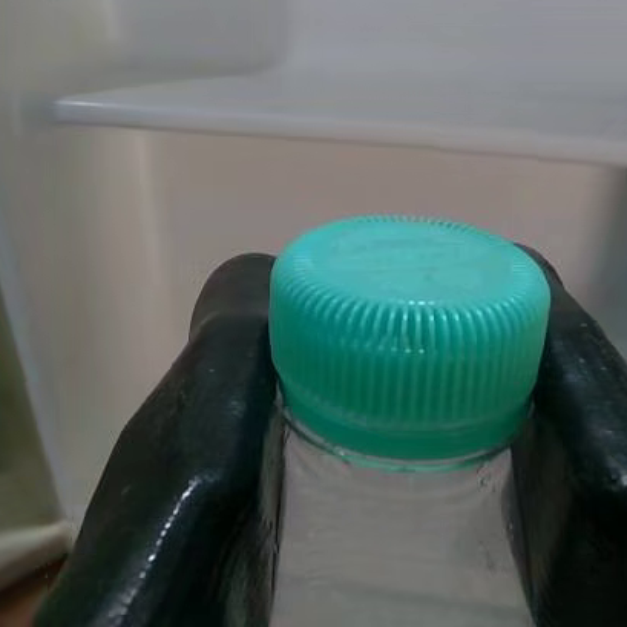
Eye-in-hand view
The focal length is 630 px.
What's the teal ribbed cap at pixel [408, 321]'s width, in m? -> 0.029
